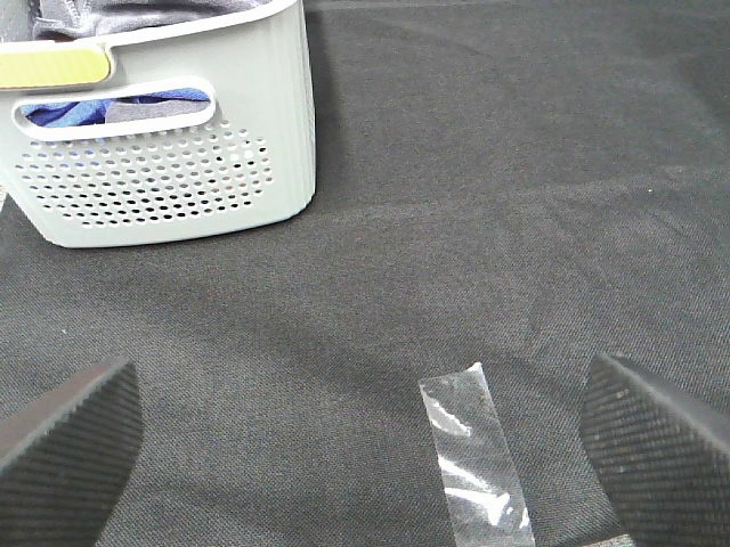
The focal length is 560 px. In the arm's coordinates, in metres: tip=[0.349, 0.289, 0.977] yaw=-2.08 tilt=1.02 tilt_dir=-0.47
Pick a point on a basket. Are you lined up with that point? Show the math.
Basket: pixel (171, 171)
Going straight down, the gripper lands: below the image
Error right in the image: about -0.142 m
Error up in the image: about 0.239 m
Image right, in the arm's axes = (cos(yaw), sin(yaw)) = (cos(-2.08), sin(-2.08)) = (-0.487, -0.873)
Image up, in the arm's axes = (-sin(yaw), cos(yaw)) = (0.873, -0.487)
Move = error right * image right + error up * image up = -0.142 * (-0.487, -0.873) + 0.239 * (0.873, -0.487) = (0.278, 0.008) m
New position = tip + move = (0.349, 0.289) + (0.278, 0.008) = (0.627, 0.297) m
Length of the move = sqrt(0.278^2 + 0.008^2) = 0.278 m
Lined up (within 0.02 m)? 0.278 >= 0.02, so no
